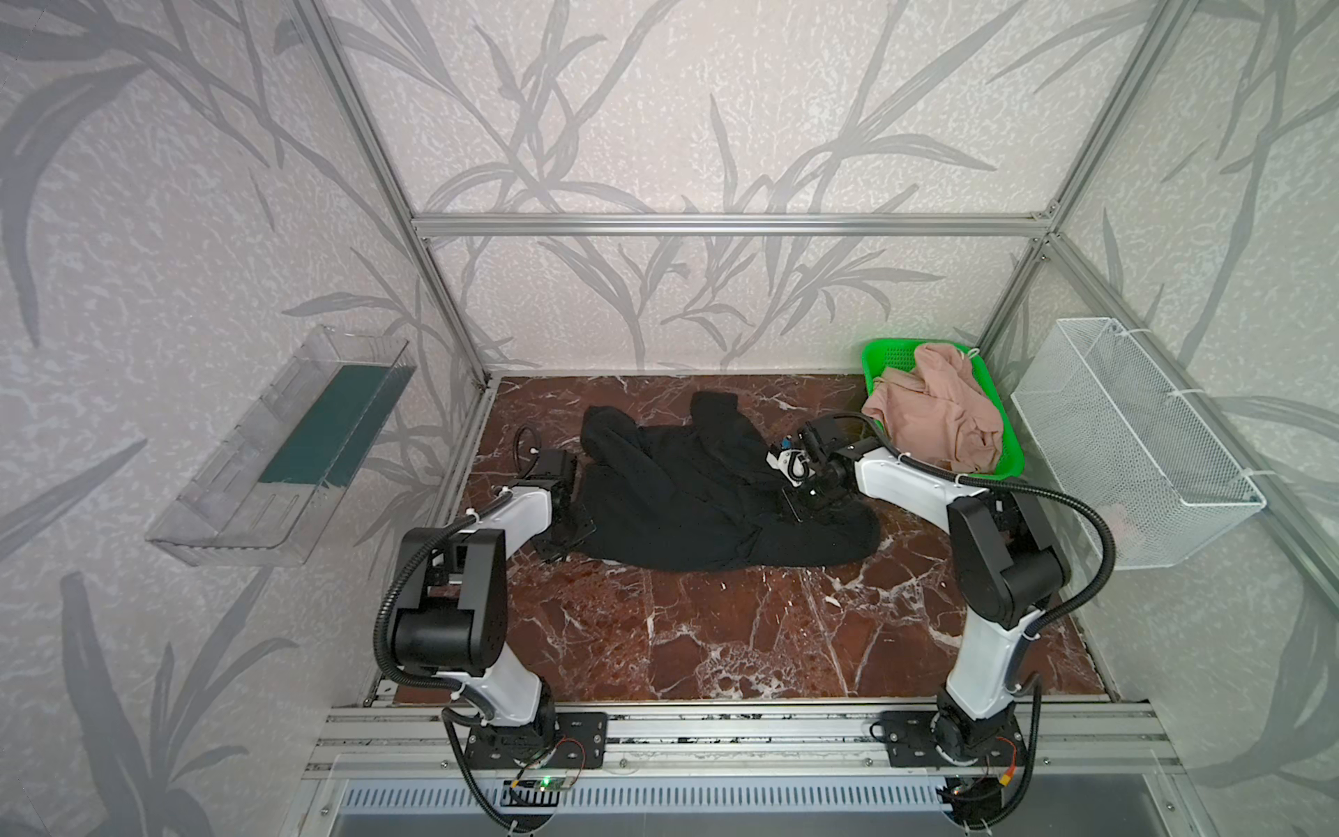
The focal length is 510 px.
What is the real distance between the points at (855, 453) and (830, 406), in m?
0.471
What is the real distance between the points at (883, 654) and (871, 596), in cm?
9.7
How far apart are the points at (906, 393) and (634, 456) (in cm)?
59.2
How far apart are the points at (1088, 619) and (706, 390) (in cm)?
85.8
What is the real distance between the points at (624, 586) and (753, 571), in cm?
23.1
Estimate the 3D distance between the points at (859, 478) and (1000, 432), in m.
0.482
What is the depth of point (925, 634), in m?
0.859
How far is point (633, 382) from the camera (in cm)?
123.3
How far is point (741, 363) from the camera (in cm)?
127.0
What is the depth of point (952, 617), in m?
0.878
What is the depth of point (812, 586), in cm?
90.7
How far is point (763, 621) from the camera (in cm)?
87.0
